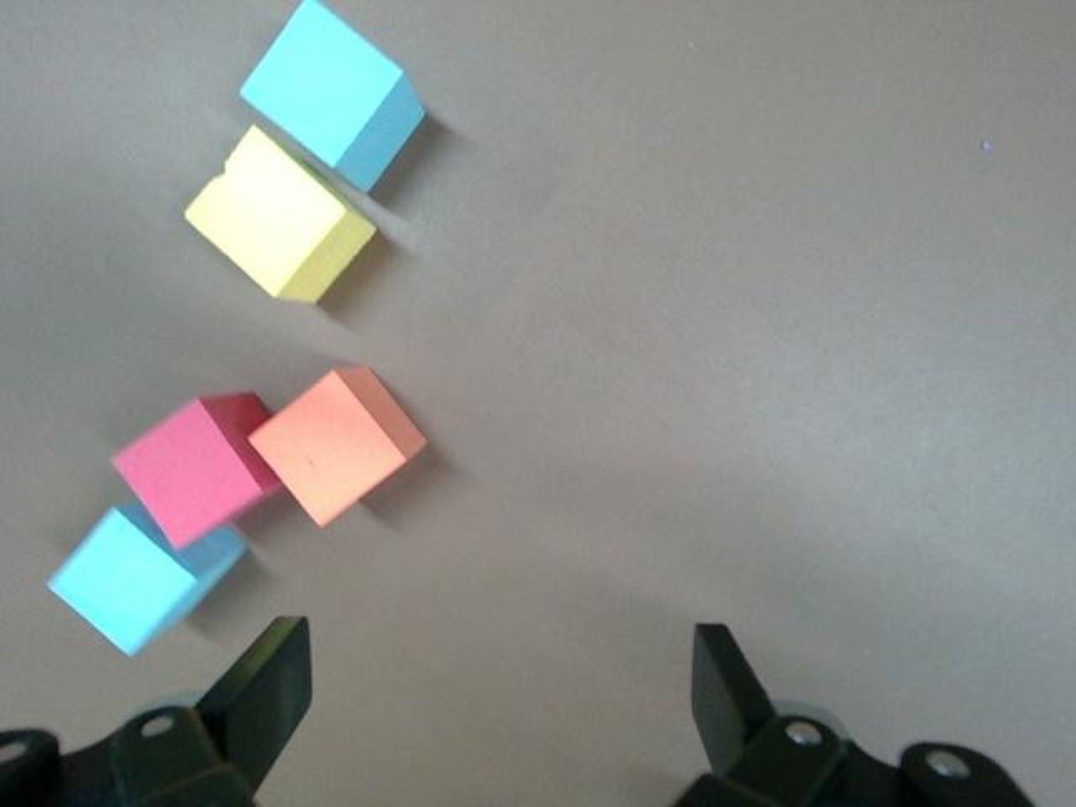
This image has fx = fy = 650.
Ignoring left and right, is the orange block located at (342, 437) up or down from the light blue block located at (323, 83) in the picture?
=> down
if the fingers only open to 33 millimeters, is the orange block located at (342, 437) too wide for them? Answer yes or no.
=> Yes.
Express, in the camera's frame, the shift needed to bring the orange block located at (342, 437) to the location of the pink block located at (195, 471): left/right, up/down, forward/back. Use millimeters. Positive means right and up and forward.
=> (-80, -18, 6)
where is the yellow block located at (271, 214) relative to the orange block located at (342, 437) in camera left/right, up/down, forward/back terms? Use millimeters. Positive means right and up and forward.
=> (-33, 114, -11)
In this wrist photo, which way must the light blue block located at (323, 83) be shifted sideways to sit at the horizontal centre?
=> right
